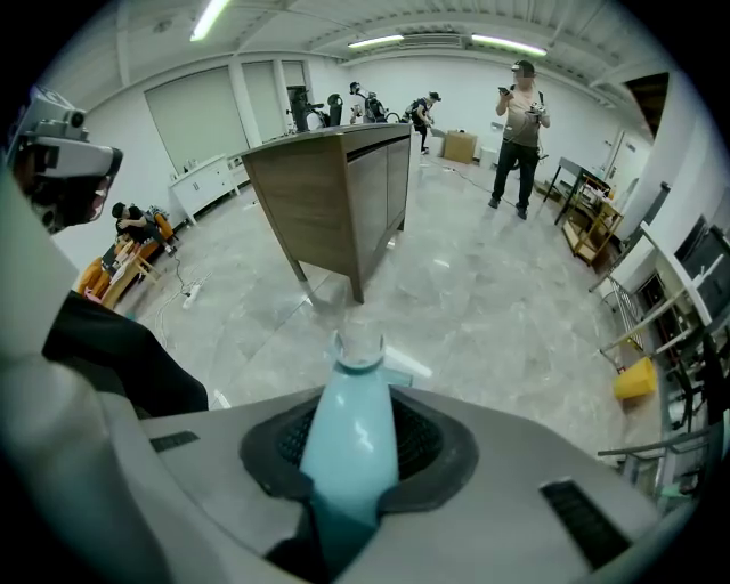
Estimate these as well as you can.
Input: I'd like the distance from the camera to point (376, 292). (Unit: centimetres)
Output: 94.1 centimetres
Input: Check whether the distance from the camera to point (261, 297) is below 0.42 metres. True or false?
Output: false
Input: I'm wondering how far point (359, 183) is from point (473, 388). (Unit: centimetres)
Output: 89.2 centimetres
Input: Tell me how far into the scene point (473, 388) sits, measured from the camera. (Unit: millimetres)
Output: 629 millimetres
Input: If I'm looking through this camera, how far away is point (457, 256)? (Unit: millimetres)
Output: 1086 millimetres
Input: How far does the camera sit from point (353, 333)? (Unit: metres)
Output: 0.812 metres
